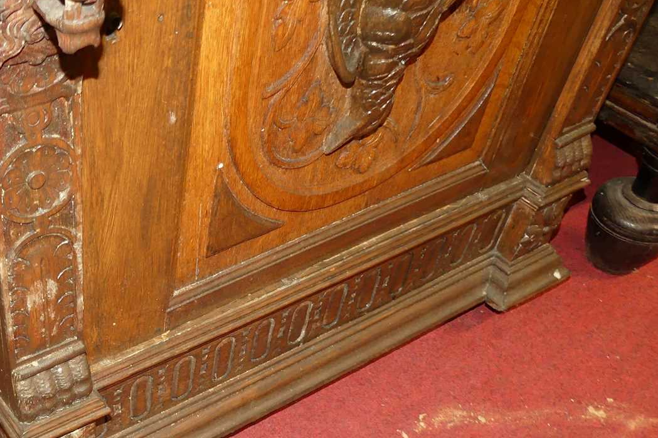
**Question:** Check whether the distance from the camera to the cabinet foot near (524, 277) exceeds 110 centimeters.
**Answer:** Yes.

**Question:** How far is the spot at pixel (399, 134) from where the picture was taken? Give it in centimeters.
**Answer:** 159.7 centimeters.

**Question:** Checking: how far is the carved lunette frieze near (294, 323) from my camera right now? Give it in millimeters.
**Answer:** 1700 millimeters.

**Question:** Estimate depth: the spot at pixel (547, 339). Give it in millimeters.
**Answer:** 1923 millimeters.

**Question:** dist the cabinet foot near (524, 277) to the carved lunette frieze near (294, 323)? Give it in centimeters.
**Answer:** 41.8 centimeters.

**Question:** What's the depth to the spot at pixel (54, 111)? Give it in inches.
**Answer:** 49.6 inches.

